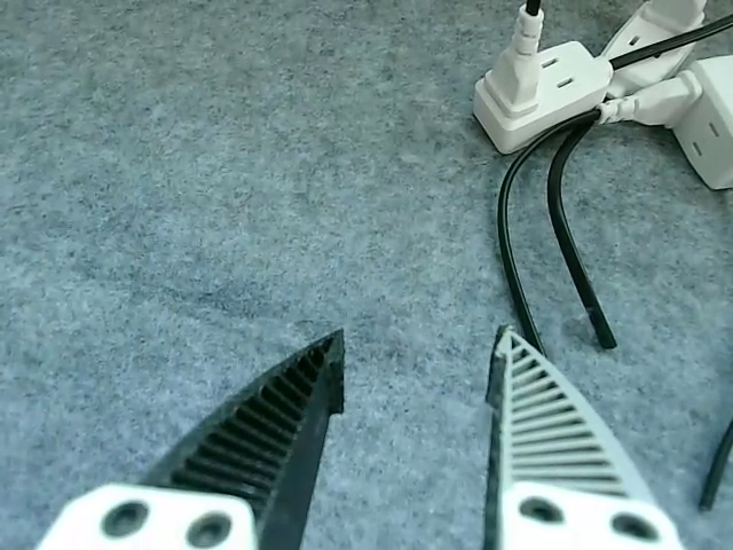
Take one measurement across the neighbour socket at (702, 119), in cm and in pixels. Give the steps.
True size ≈ 4.8 cm
Endpoints: (702, 60), (702, 180)
Size in the image = 180 - 60 = 120 px
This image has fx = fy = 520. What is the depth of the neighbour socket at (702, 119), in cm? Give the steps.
Depth = focal length · true size / size in the image = 520 · 4.8 / 120 = 20.8 cm
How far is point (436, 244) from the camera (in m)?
0.209
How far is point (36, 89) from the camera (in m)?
0.248
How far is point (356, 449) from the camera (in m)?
0.171
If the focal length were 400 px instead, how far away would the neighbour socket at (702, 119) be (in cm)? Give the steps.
Depth = focal length · true size / size in the image = 400 · 4.8 / 120 = 16.0 cm
